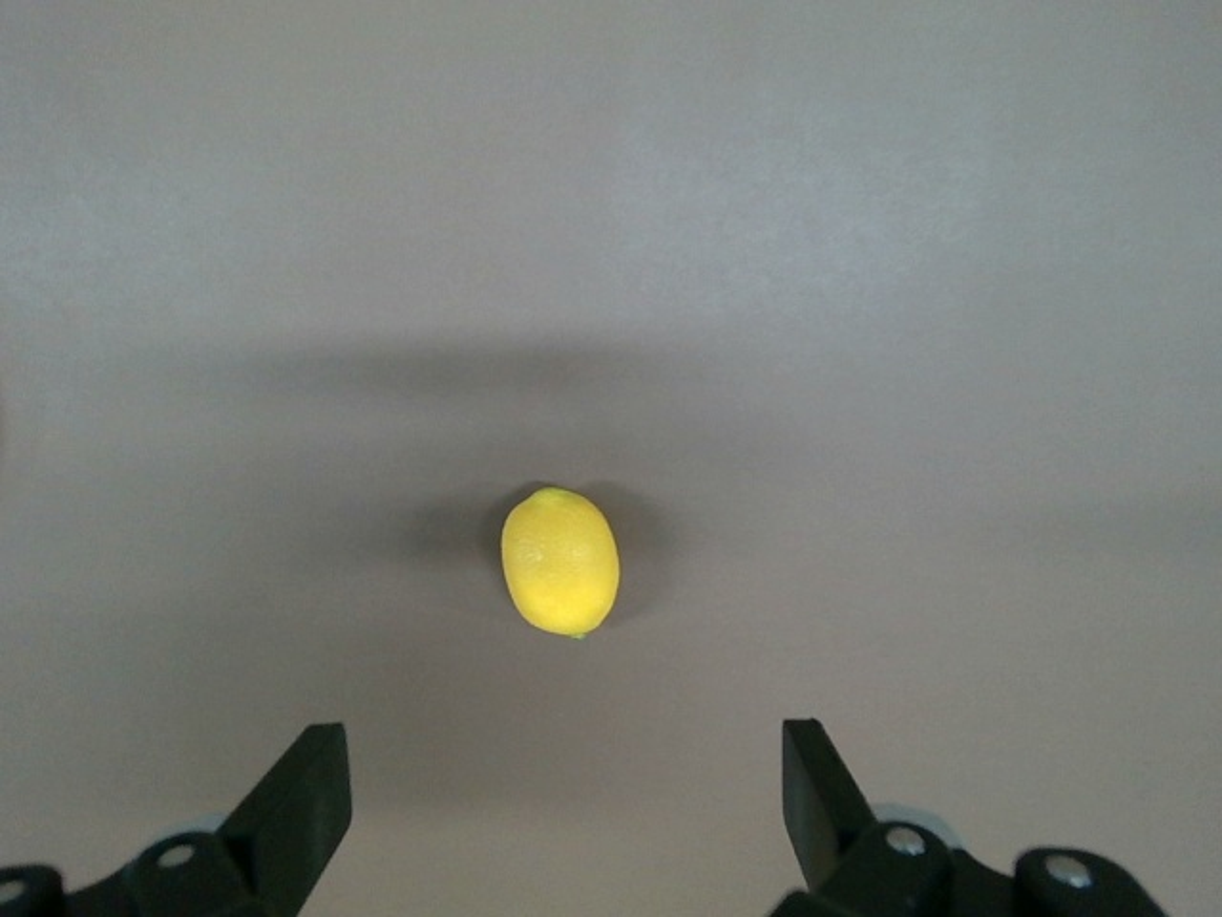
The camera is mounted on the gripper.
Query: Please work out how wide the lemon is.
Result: 6.1 centimetres
